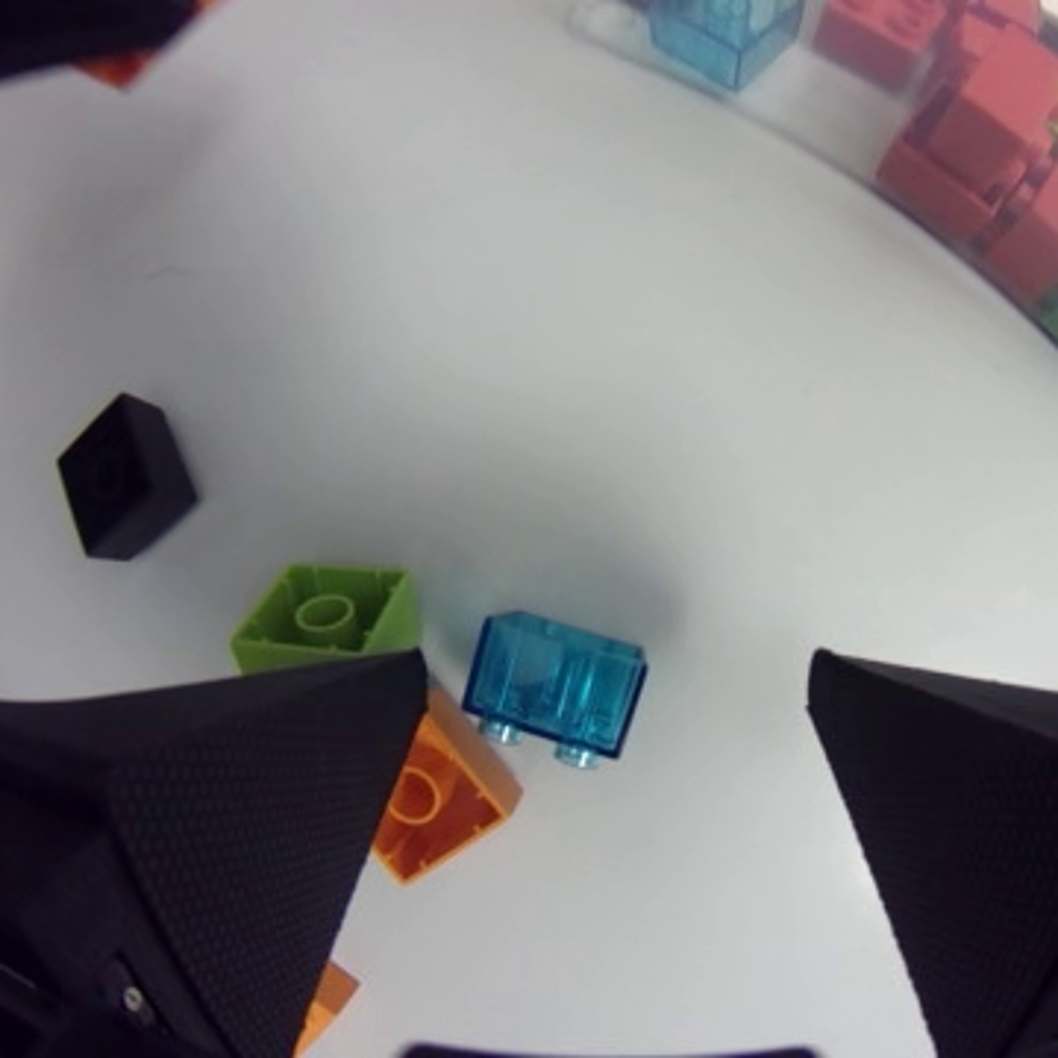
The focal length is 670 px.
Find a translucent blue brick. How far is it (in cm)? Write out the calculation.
Pixel: (556, 677)
Endpoints: (474, 665), (631, 713)
Size in pixels = √((631 - 474)² + (713 - 665)²) = 164 px
True size ≈ 3.0 cm
Depth = focal length · true size / size in pixels = 670 · 3.0 / 164 = 12.3 cm
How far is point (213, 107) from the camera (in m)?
0.174
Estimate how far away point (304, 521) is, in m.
0.154
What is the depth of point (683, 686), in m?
0.148
